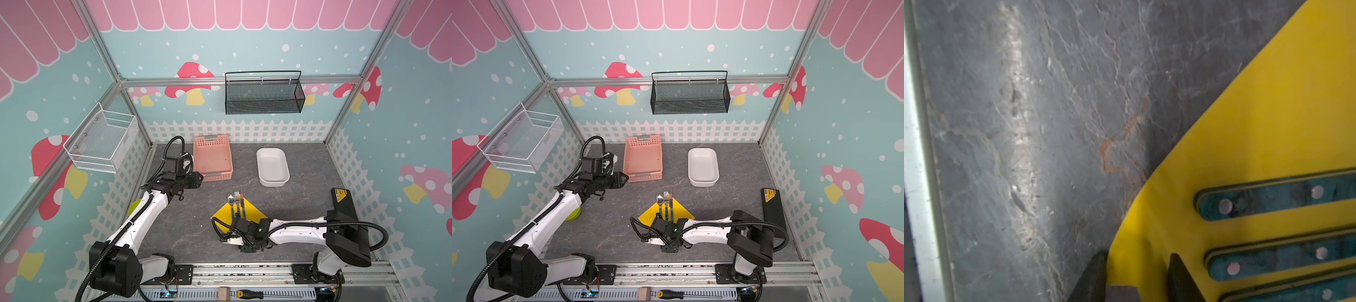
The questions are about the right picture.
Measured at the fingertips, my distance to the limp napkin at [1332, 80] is 125 mm.
